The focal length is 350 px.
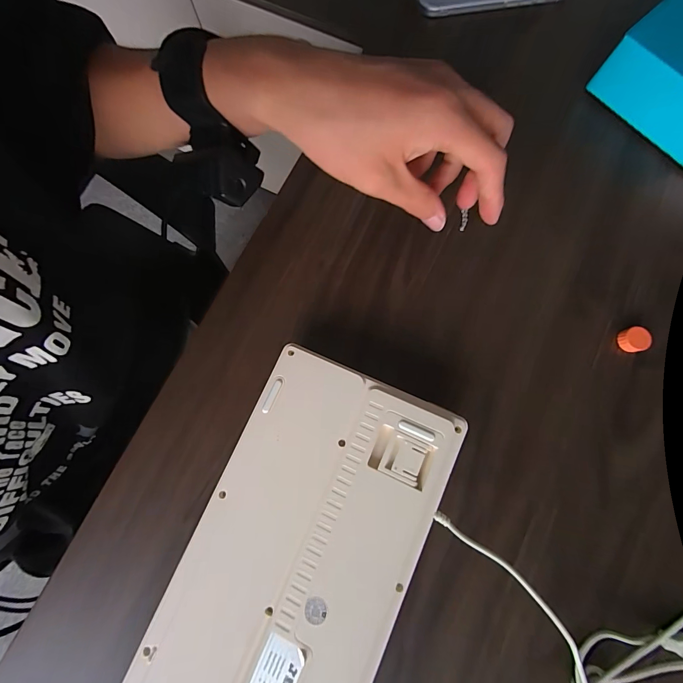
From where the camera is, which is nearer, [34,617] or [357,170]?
[357,170]

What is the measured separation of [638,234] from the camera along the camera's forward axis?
0.294 metres

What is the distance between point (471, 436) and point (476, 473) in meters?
0.026

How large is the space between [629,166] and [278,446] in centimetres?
38.4

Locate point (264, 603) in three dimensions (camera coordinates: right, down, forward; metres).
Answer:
(-0.048, 0.162, 0.214)

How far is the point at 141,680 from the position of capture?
21.2cm

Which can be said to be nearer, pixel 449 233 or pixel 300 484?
pixel 300 484

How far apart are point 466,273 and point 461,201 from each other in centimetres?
6.9

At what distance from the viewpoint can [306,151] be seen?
0.655 ft

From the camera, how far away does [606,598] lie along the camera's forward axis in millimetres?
235

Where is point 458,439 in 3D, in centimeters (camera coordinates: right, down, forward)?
(7.8, 6.5, 23.1)

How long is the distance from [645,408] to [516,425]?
10.3 centimetres

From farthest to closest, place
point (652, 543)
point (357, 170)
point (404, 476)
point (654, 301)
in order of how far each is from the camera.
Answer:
point (654, 301), point (652, 543), point (404, 476), point (357, 170)

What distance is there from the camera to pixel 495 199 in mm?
214

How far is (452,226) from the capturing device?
0.291 m

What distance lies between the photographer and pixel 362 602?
20.8 centimetres

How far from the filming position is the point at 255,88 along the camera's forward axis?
182mm

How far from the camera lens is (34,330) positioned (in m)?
0.204

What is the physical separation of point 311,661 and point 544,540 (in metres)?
0.171

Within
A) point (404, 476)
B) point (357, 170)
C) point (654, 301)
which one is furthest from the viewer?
point (654, 301)

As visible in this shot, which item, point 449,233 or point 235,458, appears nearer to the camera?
point 235,458

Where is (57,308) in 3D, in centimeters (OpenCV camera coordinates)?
(-18.5, -2.2, 22.6)

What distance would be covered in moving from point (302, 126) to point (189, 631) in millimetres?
308
